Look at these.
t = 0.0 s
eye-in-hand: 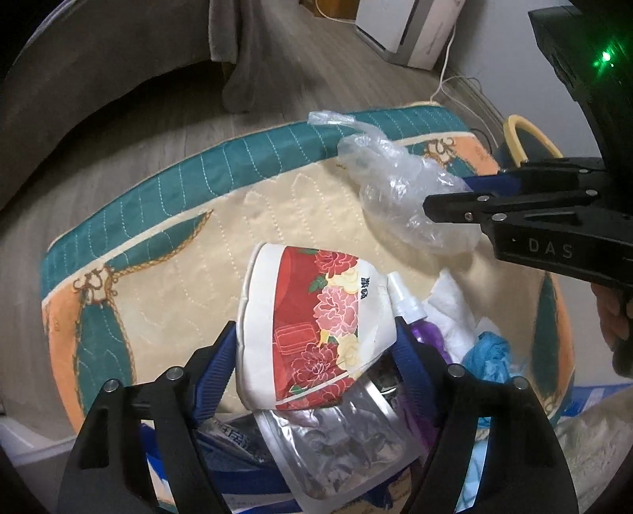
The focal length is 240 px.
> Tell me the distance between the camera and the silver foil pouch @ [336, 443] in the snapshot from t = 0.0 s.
about 9.0 centimeters
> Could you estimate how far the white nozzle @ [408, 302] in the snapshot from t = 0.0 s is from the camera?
about 14.3 centimeters
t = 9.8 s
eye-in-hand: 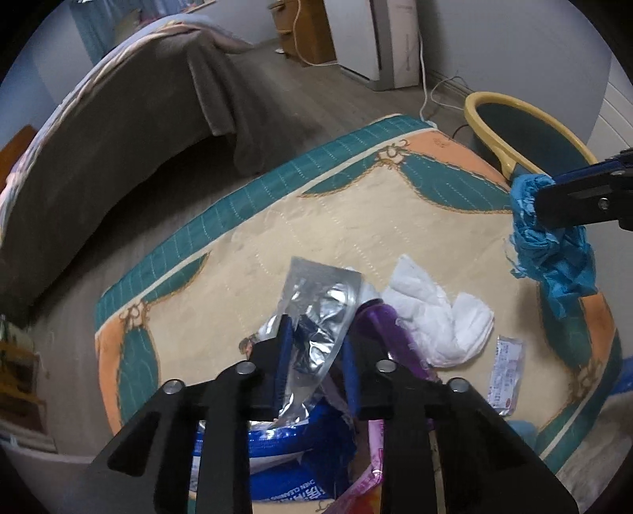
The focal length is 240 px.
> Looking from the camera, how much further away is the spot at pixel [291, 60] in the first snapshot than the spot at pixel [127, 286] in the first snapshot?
about 46.6 centimeters
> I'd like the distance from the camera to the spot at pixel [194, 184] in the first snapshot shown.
about 15.6 centimeters
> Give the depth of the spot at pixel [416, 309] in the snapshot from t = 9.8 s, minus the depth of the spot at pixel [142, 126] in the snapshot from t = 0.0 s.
-30.2 centimeters
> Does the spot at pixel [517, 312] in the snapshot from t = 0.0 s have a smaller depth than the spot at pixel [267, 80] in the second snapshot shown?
yes
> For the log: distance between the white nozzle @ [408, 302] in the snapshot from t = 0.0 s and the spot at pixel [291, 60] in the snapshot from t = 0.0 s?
about 83.7 centimeters
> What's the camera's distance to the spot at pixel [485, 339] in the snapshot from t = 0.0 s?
about 11.9 centimeters
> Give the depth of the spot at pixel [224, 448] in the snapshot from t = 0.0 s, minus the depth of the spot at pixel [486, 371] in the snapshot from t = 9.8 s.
-4.4 centimeters
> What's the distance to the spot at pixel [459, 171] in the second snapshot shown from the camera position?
about 20.8 centimeters
